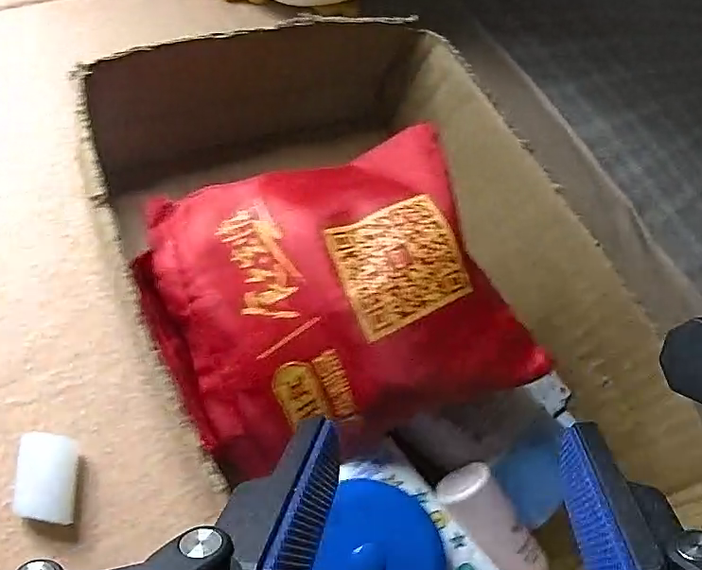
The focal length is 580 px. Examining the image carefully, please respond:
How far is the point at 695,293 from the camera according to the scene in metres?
0.338

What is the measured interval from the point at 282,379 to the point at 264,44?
0.470 feet

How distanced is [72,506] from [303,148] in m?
0.191

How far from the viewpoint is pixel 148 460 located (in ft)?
0.649

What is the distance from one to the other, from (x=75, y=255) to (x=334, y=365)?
0.128 m

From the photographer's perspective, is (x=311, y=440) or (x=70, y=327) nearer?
(x=311, y=440)

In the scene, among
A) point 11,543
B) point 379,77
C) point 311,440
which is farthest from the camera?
point 379,77

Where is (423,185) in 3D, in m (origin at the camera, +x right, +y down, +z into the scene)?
(0.024, -0.033, 0.189)

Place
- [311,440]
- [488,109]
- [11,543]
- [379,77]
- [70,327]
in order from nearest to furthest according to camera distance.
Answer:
[311,440] < [11,543] < [70,327] < [488,109] < [379,77]

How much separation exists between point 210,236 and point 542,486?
0.478 ft

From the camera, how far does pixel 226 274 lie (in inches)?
7.07

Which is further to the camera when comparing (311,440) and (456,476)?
(456,476)

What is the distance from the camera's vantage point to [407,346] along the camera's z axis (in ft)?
0.563

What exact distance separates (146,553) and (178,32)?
26.6 cm

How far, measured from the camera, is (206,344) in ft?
0.592

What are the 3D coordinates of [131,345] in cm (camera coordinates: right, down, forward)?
(-8.7, 2.3, 21.6)

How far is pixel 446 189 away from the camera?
0.621 feet

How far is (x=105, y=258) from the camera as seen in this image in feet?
0.750

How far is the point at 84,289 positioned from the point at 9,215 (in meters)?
0.052

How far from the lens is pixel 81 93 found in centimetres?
18.4

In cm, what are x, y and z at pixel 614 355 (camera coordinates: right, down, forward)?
(11.3, 3.2, 23.2)

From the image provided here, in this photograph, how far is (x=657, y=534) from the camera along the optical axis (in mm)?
76

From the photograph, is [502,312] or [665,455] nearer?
[502,312]
